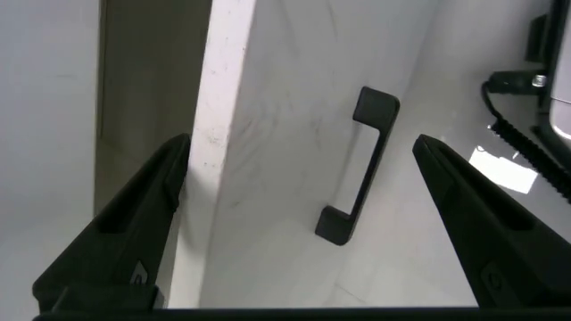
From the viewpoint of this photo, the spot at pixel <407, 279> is 595 millimetres away.
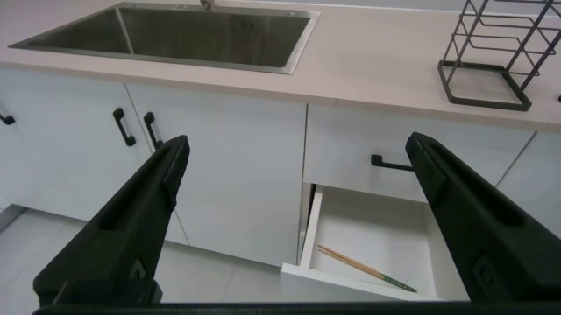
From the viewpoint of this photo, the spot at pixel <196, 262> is 1049 millimetres away.
